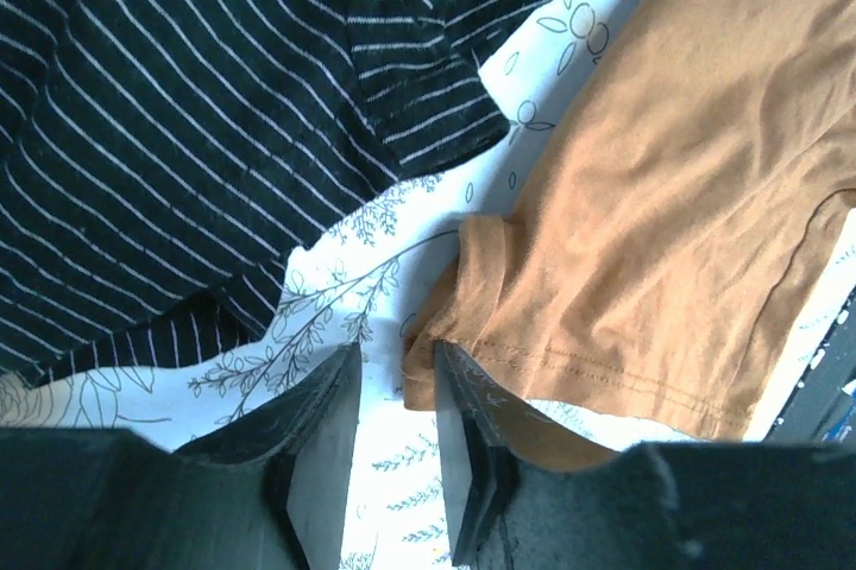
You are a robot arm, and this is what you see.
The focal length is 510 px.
Q: If only the right half of the picture were blacked out, would the brown fabric at (620, 297) be mostly blacked out too?
A: yes
Q: Which side of the photo is the black garment at (144, 139) on, right or left?
A: left
